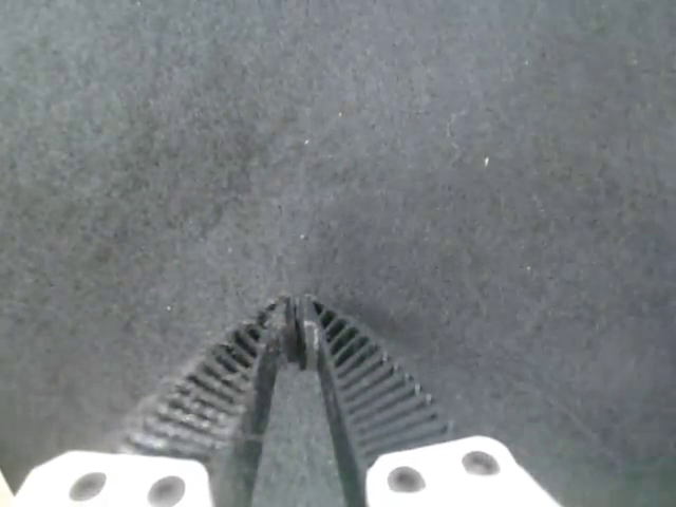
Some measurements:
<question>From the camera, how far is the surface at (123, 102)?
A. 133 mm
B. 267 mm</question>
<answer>A</answer>
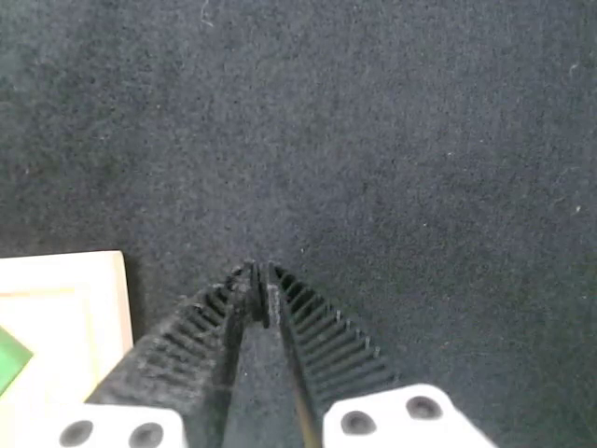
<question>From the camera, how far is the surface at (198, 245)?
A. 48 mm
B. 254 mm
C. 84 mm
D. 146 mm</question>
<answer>D</answer>
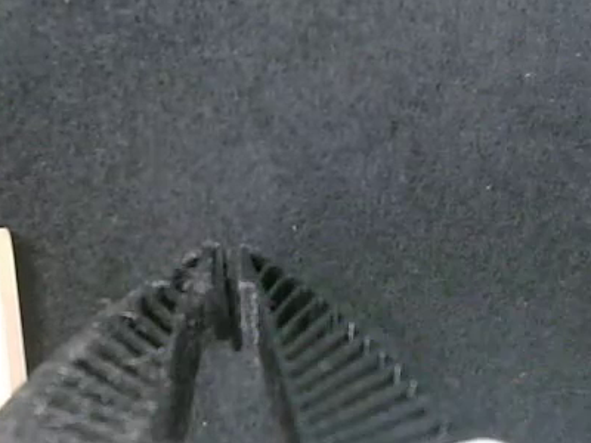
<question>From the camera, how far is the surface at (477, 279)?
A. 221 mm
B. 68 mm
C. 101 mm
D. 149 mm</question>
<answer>D</answer>
